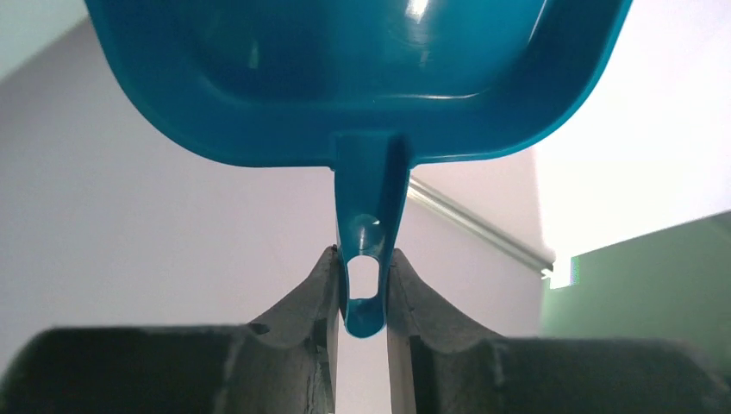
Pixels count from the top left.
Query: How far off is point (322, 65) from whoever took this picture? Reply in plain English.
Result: 10.4 centimeters from the camera.
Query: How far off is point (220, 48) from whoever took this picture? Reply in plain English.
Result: 9.9 centimeters from the camera.
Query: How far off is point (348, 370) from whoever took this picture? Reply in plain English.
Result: 52.1 centimeters from the camera.
